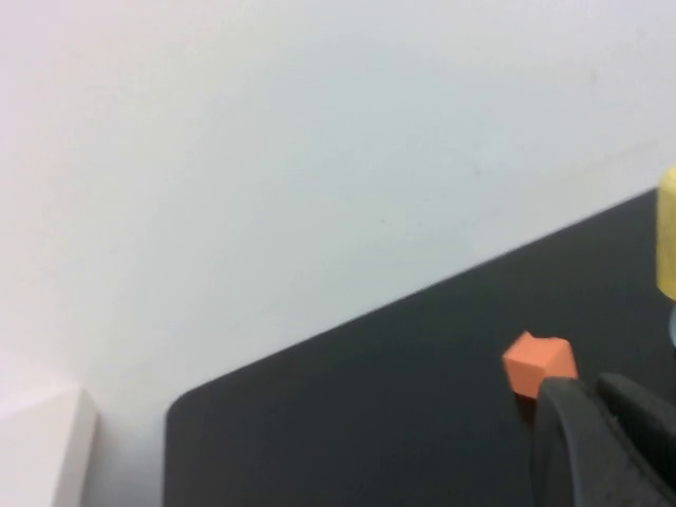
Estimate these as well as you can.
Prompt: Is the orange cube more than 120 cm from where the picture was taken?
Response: no

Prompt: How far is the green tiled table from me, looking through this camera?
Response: not in the image

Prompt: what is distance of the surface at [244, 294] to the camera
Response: 75.0 cm

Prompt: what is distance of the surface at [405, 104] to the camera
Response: 70.1 cm

